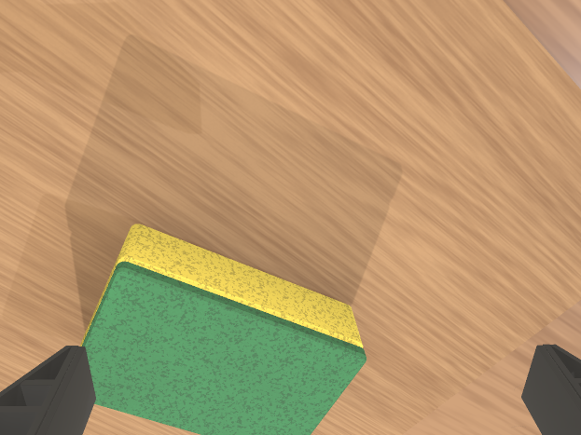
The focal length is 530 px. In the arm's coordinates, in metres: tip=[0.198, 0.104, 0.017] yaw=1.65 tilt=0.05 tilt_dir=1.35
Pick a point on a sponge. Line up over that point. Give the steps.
Sponge: at (217, 345)
Where the gripper would land: (283, 204)
Error right in the image ~ -0.026 m
Error up in the image ~ -0.041 m
Image right, in the arm's axes = (cos(yaw), sin(yaw)) = (cos(1.65), sin(1.65)) = (-0.079, 0.997)
Image up, in the arm's axes = (-sin(yaw), cos(yaw)) = (-0.997, -0.079)
Move = error right * image right + error up * image up = -0.026 * (-0.079, 0.997) + (-0.041) * (-0.997, -0.079) = (0.043, -0.023) m
Target = tip + move = (0.198, 0.104) + (0.043, -0.023) = (0.241, 0.081) m
Distance to move = sqrt(0.043**2 + (-0.023)**2) = 0.049 m
Lined up already (within 0.02 m)? 0.049 >= 0.02, so no
